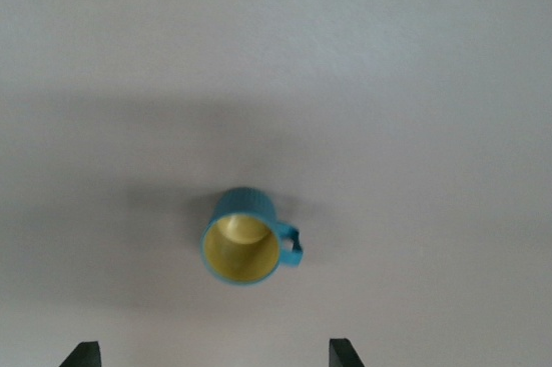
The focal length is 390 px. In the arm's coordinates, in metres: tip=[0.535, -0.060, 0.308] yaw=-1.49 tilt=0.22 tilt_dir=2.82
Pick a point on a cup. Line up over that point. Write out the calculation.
Cup: at (243, 237)
Spot straight below the gripper: (252, 172)
Error right in the image ~ -0.011 m
Error up in the image ~ -0.082 m
Image right, in the arm's axes = (cos(yaw), sin(yaw)) = (cos(-1.49), sin(-1.49)) = (0.081, -0.997)
Image up, in the arm's axes = (-sin(yaw), cos(yaw)) = (0.997, 0.081)
Move = error right * image right + error up * image up = -0.011 * (0.081, -0.997) + (-0.082) * (0.997, 0.081) = (-0.083, 0.004) m
New position = tip + move = (0.535, -0.060) + (-0.083, 0.004) = (0.452, -0.056) m
Length of the move = sqrt((-0.083)**2 + 0.004**2) = 0.083 m
Lined up to begin with (within 0.02 m)? 0.083 >= 0.02, so no
